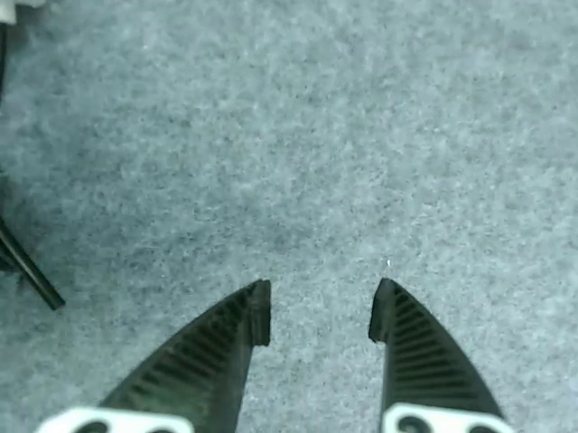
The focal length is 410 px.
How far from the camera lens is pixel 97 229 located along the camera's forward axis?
155mm

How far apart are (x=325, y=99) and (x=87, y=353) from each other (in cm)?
13.4

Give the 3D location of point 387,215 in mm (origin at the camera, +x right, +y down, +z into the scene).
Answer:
(34, -1, 155)

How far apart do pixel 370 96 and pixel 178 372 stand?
4.43 inches

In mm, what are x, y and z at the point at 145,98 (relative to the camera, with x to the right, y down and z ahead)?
(-56, -44, 150)

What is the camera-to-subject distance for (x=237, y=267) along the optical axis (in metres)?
0.157

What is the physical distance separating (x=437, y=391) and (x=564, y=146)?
0.385 feet

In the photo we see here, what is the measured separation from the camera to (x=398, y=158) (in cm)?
15.2

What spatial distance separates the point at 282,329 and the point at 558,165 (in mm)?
122

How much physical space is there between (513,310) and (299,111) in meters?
0.113

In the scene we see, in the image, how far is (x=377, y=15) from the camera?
14.7cm

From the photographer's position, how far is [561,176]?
0.153m

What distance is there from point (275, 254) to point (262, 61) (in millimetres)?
72

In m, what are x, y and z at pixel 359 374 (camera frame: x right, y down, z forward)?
(0.024, 0.062, 0.161)

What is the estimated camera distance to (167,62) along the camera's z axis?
14.9cm

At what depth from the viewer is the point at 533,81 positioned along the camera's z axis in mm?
150

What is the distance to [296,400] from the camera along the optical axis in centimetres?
16.2

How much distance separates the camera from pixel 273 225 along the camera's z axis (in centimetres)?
15.5
